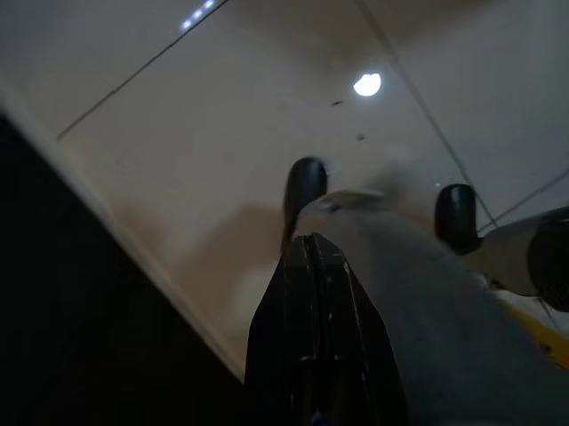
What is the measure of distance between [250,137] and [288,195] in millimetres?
116

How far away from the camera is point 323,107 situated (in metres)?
0.60

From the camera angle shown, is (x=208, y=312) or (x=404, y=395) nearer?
(x=404, y=395)

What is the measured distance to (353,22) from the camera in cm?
57.1

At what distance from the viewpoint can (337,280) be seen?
8.4cm

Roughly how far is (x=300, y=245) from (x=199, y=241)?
55.2 centimetres

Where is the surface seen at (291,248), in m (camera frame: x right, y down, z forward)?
(0.001, 0.009, 0.099)

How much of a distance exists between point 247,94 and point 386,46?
234mm

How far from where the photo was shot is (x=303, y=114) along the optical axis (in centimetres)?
59.7

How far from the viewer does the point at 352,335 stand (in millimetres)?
72

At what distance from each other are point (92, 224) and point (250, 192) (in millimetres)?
270

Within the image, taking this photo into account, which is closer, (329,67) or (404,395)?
(404,395)

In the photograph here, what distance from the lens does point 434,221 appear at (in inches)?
25.21

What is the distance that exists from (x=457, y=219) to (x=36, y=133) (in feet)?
2.32

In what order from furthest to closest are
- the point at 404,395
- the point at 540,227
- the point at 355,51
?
the point at 355,51
the point at 540,227
the point at 404,395

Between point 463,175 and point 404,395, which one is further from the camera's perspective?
point 463,175

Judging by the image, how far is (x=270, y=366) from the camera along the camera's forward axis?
0.224 ft

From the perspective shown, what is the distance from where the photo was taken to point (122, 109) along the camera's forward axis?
0.59m

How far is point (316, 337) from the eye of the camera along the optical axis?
7.1cm

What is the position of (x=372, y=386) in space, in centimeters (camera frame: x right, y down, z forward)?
(1.5, 3.1, 6.4)

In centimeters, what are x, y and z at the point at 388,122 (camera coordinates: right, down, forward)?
(16.4, -15.0, 60.5)

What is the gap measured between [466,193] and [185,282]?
19.98 inches

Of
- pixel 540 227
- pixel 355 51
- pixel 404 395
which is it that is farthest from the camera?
pixel 355 51
